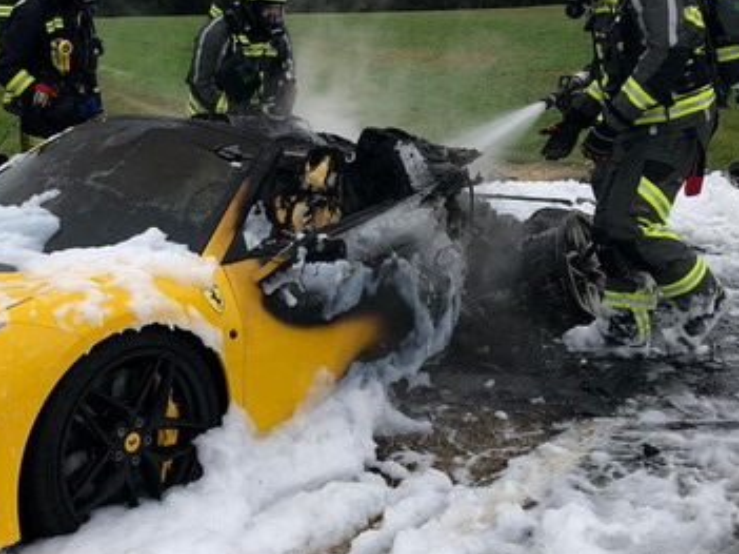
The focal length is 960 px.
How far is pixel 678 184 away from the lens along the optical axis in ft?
17.2

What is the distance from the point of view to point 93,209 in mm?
3826

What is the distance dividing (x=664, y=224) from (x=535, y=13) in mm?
39536

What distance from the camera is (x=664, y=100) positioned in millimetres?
4984

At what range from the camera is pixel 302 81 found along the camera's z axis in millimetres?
16152

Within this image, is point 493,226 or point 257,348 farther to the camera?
point 493,226

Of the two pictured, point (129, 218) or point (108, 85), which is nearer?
point (129, 218)

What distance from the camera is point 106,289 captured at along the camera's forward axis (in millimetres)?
3138

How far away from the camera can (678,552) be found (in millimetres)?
3269

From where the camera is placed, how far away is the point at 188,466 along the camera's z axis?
11.1ft

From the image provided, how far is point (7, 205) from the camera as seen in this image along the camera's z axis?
3.97m

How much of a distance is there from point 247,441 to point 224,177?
1102 millimetres

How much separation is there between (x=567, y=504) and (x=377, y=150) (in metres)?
1.93

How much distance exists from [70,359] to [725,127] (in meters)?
13.3

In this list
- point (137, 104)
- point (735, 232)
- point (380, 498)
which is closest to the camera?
point (380, 498)

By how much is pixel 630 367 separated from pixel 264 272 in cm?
225

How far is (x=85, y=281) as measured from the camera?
316 centimetres

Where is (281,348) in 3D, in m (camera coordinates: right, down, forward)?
(-0.35, 0.28, 3.75)

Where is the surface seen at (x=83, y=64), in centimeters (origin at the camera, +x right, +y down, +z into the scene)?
(-196, -146, 643)

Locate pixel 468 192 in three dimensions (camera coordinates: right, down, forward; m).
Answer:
(0.51, -0.44, 5.08)

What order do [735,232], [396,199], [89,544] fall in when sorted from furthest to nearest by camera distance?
[735,232] → [396,199] → [89,544]

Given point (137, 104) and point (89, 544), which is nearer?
point (89, 544)

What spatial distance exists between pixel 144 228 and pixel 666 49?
2.72 meters
